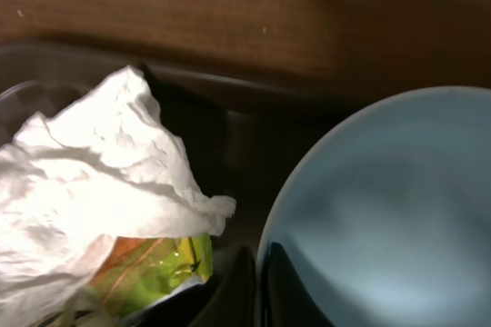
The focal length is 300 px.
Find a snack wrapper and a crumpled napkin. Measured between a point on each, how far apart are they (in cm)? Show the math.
Snack wrapper: at (153, 264), depth ≈ 11.4 cm
Crumpled napkin: at (85, 192), depth ≈ 10.5 cm
Offset across the image ≈ 3.6 cm
Depth offset = 11.4 − 10.5 = 0.9 cm
Total distance = √(offset across the image² + depth offset²) = √(3.6² + 0.9²) = 3.7 cm
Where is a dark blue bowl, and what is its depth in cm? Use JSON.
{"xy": [403, 209], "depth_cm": 11.1}
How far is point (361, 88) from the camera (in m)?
0.139
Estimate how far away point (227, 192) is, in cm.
13.5
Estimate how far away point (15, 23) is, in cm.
14.3
